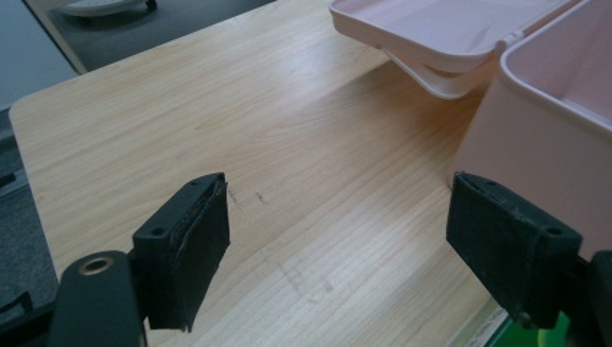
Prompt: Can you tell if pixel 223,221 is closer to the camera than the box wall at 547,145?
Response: yes

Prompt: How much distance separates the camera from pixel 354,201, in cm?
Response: ~28.5 centimetres

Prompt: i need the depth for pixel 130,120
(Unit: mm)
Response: ~357 millimetres

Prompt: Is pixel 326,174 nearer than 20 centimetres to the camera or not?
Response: no

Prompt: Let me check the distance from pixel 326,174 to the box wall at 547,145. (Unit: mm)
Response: ~172 millimetres

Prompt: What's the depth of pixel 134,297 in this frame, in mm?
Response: ~55 millimetres

